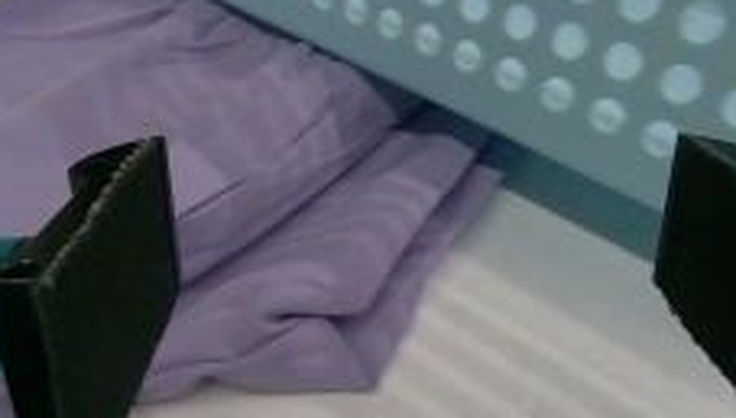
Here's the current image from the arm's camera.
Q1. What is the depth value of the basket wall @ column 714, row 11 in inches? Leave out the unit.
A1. 6

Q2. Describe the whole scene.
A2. A wrinkled piece of purple fabric lies on a white surface, next to a blue-grey panel with rows of round holes that looks like the side of a basket. Two black gripper fingers show at the left and right edges, and faint bands of light and shadow fall across the fabric and the surface.

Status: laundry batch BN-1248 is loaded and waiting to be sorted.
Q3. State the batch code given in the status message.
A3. The batch code is BN-1248.

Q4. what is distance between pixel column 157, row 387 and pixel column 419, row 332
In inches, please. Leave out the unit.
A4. 3

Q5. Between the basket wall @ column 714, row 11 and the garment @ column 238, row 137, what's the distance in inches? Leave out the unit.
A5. 5

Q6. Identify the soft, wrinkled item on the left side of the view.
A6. It is a piece of purple fabric, probably a garment.

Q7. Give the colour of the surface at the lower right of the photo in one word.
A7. White

